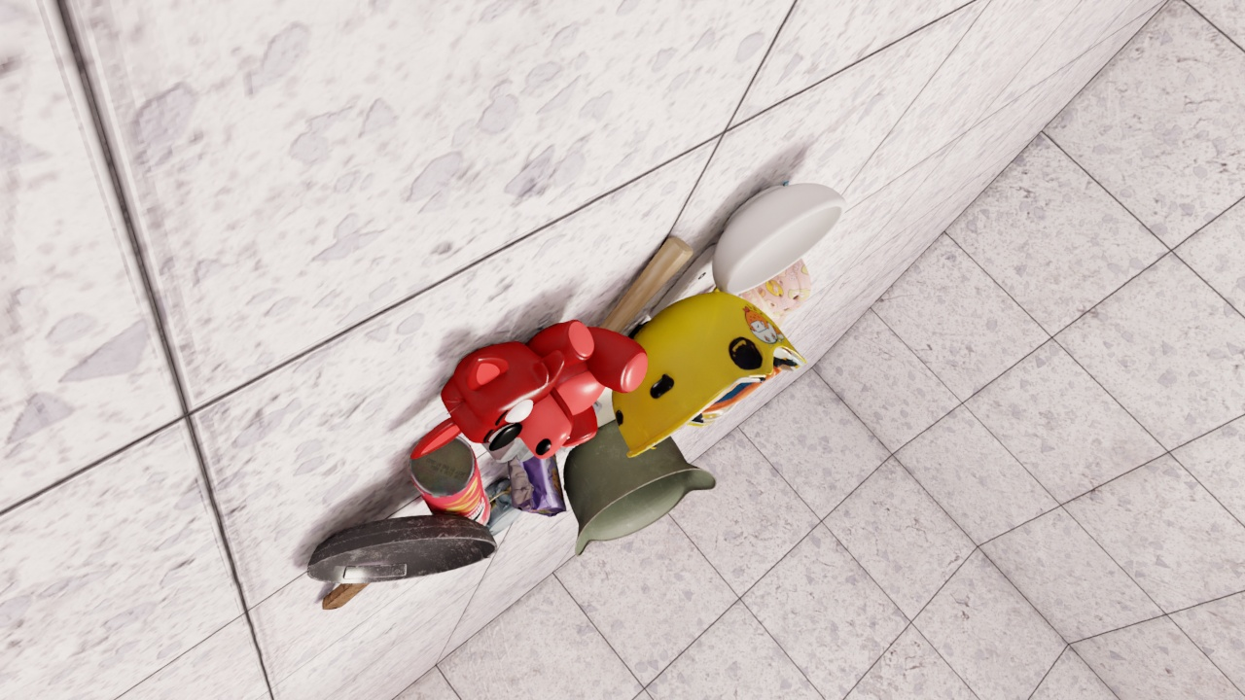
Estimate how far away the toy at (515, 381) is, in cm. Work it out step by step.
Edges: (413, 448), (646, 372)
True size: about 23.1 cm
Size in the image = sqrt((646 - 413)^2 + (448 - 372)^2) = 245 px
Focal length: about 890 px
Depth = focal length * true size / size in the image = 890 * 23.1 / 245 = 83.9 cm
